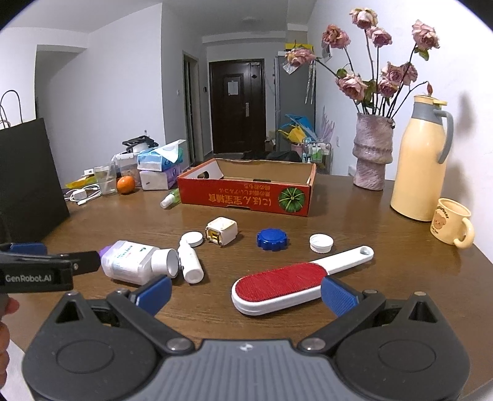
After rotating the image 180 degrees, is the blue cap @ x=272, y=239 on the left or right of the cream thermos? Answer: right
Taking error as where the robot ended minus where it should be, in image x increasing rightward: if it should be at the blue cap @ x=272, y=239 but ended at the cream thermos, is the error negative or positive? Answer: positive
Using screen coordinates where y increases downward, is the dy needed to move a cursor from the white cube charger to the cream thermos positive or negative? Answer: negative
